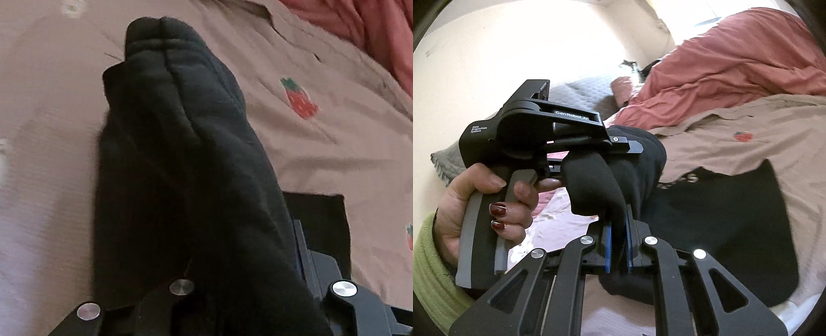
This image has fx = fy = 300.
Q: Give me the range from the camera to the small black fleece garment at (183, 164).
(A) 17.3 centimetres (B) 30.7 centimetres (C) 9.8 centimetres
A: C
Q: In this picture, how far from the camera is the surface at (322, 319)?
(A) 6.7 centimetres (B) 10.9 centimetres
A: A
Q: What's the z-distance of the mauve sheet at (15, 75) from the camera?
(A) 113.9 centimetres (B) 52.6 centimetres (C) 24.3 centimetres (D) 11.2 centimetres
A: C
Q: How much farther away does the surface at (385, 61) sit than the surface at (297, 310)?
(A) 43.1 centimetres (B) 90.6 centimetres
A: A
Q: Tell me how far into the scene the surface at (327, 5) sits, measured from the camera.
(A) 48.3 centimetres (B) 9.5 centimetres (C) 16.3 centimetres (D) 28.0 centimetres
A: A
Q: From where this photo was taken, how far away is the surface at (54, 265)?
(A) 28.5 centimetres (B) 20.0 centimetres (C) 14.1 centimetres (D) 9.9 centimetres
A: B
